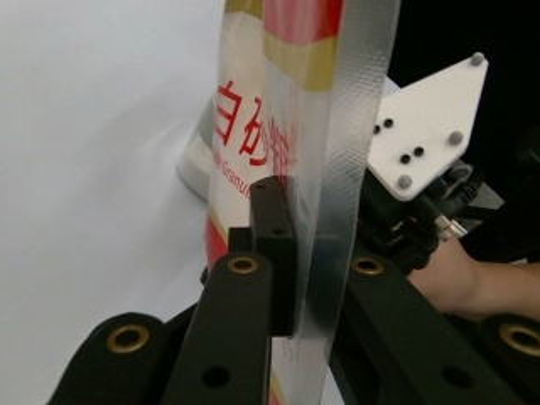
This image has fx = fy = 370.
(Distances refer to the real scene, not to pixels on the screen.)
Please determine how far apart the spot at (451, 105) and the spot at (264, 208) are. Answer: My estimate is 126 mm.
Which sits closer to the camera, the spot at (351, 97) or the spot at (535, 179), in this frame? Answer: The spot at (351, 97) is the nearer one.
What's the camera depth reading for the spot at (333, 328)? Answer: 75 mm from the camera.
